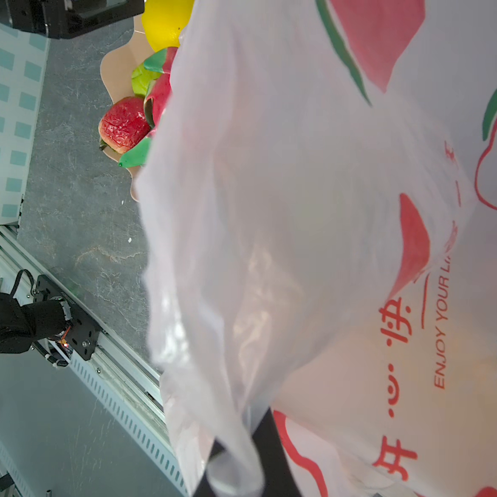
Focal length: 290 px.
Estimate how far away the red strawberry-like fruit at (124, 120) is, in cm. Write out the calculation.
Real size ≈ 5.1 cm
Edge pixels: (111, 107), (141, 138)
Size in the image = √((141 − 111)² + (138 − 107)²) = 43 px
Depth = focal length × real size / size in the image = 290 × 5.1 / 43 = 34.4 cm
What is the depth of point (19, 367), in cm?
64.8
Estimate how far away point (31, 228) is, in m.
0.609
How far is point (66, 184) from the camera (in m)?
0.542
